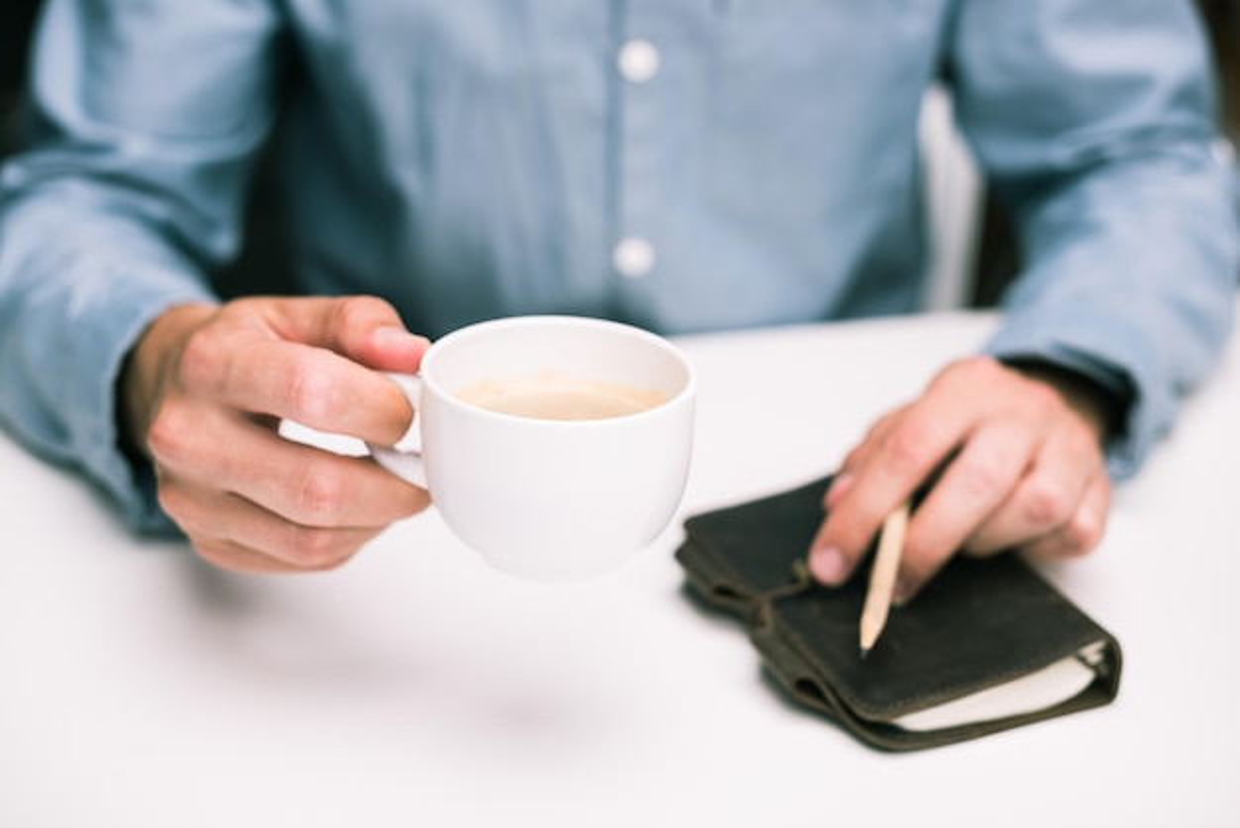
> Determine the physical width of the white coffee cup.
Around 0.081m
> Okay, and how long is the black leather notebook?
Around 0.161m
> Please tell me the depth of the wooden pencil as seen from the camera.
Around 0.728m
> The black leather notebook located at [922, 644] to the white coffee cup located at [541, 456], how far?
Around 0.187m
